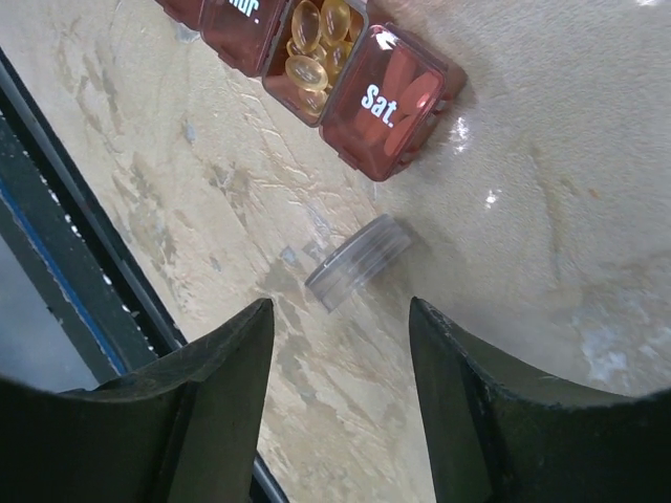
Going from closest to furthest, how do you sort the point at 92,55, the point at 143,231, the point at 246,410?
the point at 246,410 < the point at 92,55 < the point at 143,231

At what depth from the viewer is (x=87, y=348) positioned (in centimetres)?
34.4

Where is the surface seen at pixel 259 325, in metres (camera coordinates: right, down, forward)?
(-0.026, 0.020, 0.125)

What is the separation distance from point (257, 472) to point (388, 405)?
15.5 centimetres

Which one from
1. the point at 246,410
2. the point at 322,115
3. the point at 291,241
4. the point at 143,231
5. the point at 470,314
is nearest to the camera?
the point at 246,410

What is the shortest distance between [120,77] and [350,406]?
0.670 feet

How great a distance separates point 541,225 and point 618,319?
1.49 inches

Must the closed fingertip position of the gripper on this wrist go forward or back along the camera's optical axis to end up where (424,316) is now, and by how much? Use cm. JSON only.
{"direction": "back", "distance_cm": 2.8}

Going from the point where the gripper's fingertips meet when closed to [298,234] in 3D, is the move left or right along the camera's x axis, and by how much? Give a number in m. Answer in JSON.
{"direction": "left", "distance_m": 0.019}

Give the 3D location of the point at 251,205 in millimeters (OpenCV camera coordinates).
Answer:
(-43, -24, 193)

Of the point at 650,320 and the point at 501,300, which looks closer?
the point at 650,320

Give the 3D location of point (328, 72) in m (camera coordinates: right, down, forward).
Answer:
(-0.005, -0.057, 0.126)

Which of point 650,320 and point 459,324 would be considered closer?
point 650,320

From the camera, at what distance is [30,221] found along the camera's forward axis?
31.2cm

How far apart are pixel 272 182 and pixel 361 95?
0.238ft

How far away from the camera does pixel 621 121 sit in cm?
11.0

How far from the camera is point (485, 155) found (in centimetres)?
13.1

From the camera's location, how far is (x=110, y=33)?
198 millimetres

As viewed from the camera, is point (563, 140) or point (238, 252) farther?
point (238, 252)

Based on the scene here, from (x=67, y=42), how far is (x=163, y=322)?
6.88 inches

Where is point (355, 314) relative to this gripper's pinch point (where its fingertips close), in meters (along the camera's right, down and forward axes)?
(0.007, 0.008, 0.036)

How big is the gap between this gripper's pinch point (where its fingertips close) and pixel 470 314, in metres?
0.050

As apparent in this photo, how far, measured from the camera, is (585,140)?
0.379 ft

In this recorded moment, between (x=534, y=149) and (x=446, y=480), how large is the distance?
95 mm

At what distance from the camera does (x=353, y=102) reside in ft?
0.401

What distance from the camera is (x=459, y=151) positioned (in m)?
0.135

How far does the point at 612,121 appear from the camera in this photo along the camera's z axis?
11.1 cm
